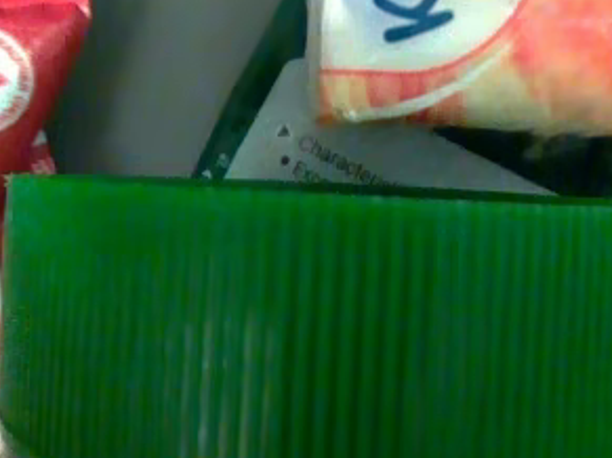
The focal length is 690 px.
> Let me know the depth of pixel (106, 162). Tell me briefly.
Maybe 12 cm.
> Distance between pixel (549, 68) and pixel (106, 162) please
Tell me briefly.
roughly 7 cm
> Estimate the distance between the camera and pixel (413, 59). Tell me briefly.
Approximately 9 cm.
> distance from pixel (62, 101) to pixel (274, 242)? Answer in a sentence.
My estimate is 8 cm.
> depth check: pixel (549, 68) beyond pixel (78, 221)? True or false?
True
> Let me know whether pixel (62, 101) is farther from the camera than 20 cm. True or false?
False
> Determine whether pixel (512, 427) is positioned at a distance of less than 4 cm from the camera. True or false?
False
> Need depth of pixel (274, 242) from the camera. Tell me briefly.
Somewhere near 5 cm.
